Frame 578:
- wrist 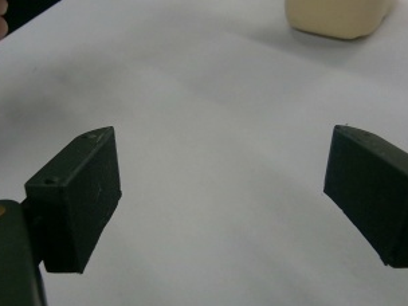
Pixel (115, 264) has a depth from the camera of 198 mm.
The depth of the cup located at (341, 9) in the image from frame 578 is 228 mm.
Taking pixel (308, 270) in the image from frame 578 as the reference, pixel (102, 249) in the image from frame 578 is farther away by 43 mm.
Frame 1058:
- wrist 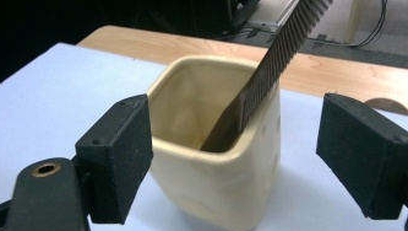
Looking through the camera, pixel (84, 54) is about 469 mm away.
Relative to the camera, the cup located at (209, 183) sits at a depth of 154 mm.
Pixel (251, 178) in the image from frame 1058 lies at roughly 156 mm from the camera.
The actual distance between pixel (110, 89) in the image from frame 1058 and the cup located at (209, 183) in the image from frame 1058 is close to 281 mm.
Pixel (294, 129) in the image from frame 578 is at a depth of 220 mm.
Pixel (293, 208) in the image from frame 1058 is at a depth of 219 mm.
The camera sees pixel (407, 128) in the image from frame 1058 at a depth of 247 mm.
